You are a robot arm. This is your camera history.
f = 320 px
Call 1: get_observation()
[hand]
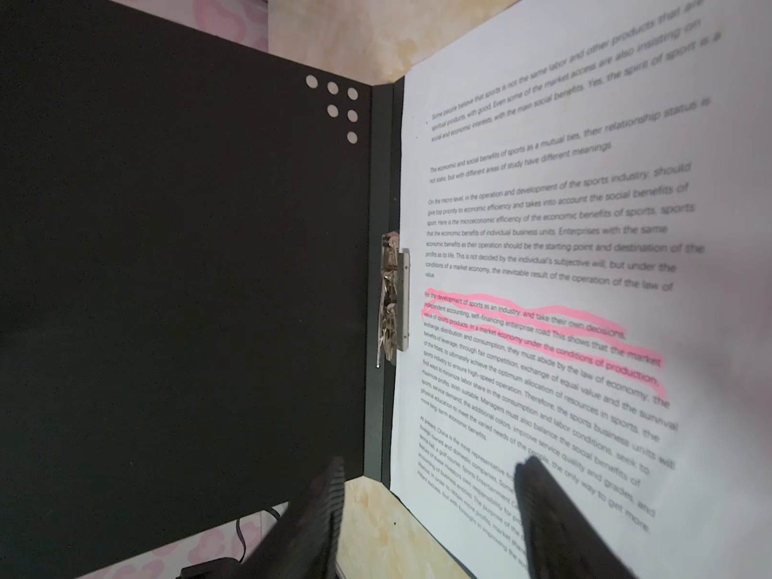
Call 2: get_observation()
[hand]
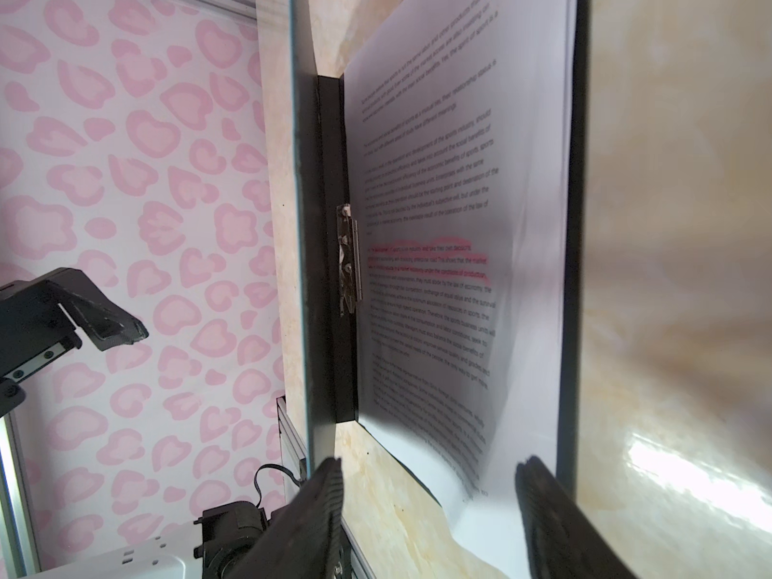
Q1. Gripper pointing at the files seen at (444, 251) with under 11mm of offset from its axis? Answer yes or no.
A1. no

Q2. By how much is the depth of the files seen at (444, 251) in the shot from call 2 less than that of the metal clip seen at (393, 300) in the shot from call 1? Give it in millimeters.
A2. 63mm

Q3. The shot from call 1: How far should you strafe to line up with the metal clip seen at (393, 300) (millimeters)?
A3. left 23mm

